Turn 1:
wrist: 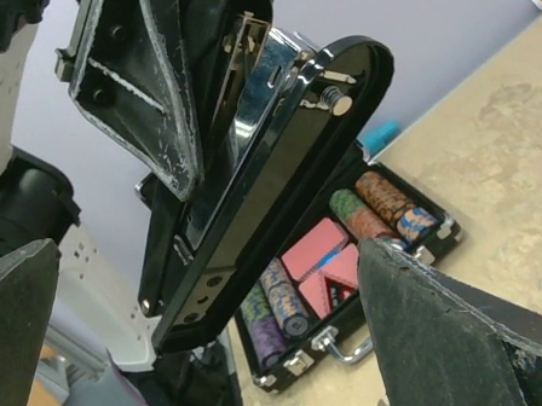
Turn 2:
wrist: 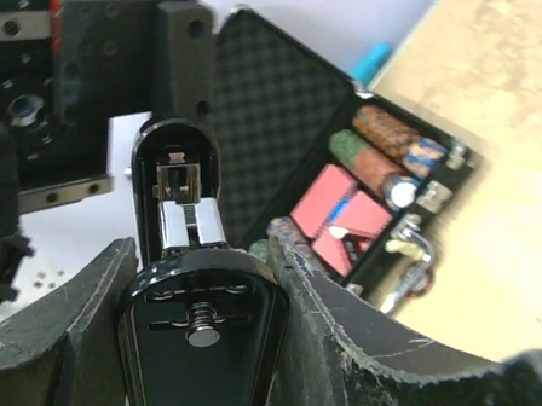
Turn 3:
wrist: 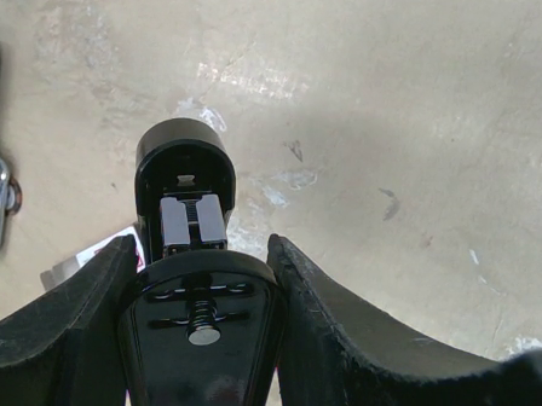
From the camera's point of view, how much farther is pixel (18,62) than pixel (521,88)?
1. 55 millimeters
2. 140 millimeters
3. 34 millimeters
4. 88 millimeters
2. 140 millimeters
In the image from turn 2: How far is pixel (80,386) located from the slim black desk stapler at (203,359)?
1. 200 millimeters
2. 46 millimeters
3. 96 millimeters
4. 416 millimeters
2. 46 millimeters
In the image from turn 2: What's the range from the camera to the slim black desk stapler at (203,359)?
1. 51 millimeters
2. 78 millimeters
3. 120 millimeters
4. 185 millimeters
3. 120 millimeters
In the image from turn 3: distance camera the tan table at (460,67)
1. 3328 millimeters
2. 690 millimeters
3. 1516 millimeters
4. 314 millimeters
4. 314 millimeters
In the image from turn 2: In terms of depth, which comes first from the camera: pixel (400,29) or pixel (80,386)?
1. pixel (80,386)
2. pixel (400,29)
1. pixel (80,386)
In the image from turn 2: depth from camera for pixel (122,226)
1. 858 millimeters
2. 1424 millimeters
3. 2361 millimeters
1. 858 millimeters
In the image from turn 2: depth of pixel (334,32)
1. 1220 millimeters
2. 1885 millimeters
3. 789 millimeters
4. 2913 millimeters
3. 789 millimeters
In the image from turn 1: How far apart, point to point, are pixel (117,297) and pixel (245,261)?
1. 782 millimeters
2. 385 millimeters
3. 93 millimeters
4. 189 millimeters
2. 385 millimeters
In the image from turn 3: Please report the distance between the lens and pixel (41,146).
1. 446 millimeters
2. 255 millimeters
1. 446 millimeters
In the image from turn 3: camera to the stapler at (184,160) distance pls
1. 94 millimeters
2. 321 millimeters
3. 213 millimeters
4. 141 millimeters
4. 141 millimeters
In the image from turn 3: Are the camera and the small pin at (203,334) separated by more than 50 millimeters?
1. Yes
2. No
1. Yes
